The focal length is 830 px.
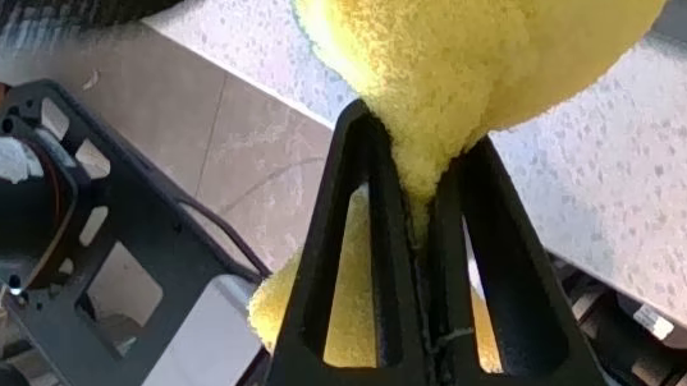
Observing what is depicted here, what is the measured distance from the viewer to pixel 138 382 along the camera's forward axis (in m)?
0.53

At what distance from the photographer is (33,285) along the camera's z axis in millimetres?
564

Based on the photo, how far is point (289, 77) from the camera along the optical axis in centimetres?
43.8

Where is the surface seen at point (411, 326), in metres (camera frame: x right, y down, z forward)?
(0.008, 0.015, 0.095)

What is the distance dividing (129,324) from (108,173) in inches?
4.01

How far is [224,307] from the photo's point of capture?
1.625 ft

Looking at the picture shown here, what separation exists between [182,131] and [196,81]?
4.49 inches

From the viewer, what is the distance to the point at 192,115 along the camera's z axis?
1.70 metres

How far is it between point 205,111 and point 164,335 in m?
1.20

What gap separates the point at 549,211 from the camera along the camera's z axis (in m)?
0.37

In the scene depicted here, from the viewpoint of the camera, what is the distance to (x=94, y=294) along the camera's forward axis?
1.847 feet

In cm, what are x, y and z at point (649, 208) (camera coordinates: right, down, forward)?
(12.7, 0.6, 34.5)

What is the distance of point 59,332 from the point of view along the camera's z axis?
1.864 ft

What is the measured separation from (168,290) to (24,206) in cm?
10.7

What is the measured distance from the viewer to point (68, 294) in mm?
566

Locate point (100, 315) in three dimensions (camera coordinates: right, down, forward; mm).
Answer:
(-164, 82, 558)
